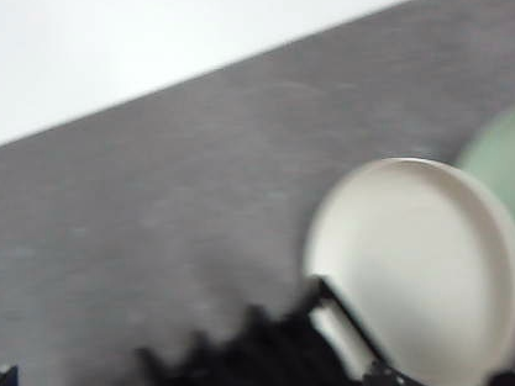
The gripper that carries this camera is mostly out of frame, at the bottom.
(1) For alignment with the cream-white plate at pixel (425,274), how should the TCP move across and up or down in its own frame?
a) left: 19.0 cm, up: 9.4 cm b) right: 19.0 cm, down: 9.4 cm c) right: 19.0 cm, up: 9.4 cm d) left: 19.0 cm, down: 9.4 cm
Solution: b)
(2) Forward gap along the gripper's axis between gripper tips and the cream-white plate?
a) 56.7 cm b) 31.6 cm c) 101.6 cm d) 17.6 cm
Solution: b)
